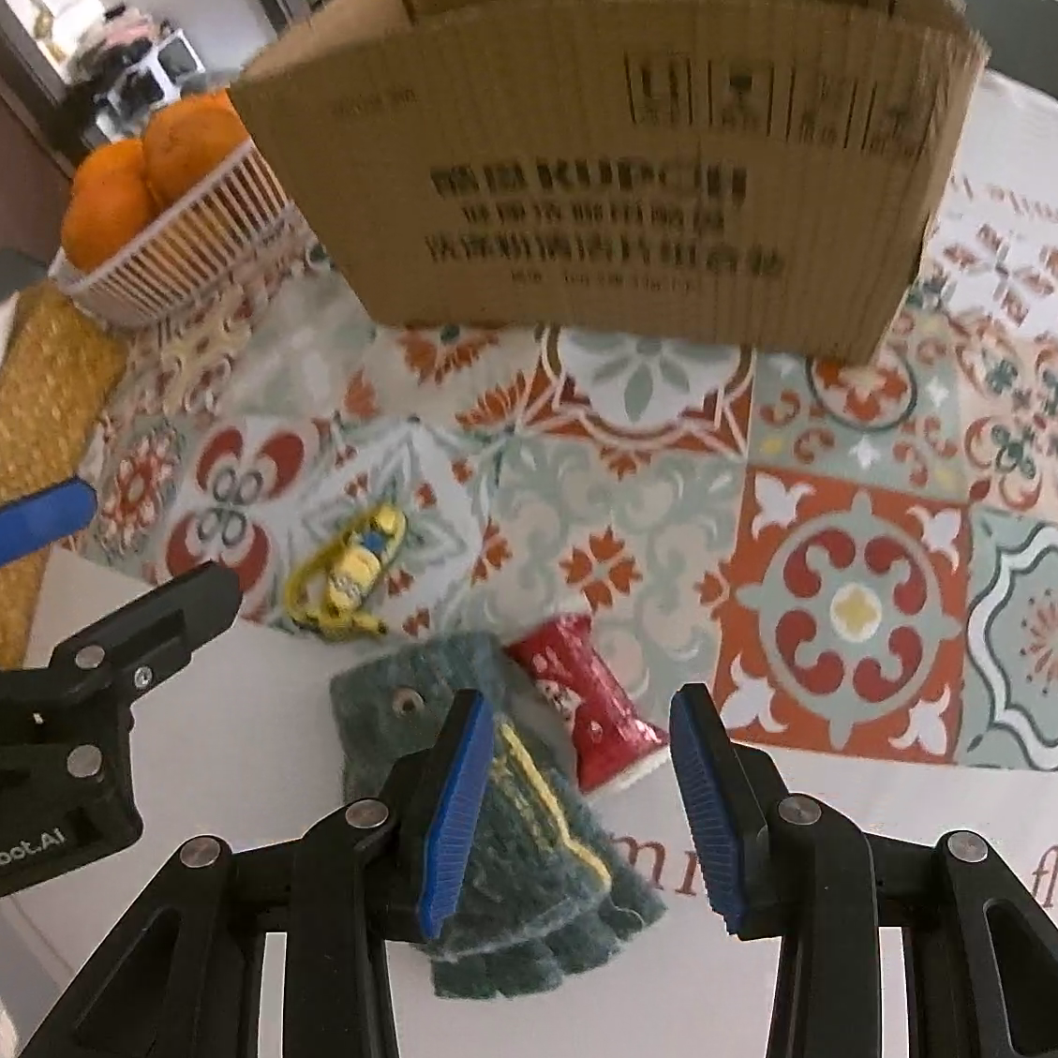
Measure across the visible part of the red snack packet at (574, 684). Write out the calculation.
Actual span ≈ 5.9 cm
Edges: (539, 627), (634, 780)
Apparent span = √((634 - 539)² + (780 - 627)²) = 180 px
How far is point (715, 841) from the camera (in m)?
0.080
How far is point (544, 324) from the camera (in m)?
0.239
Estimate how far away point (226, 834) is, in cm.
19.6
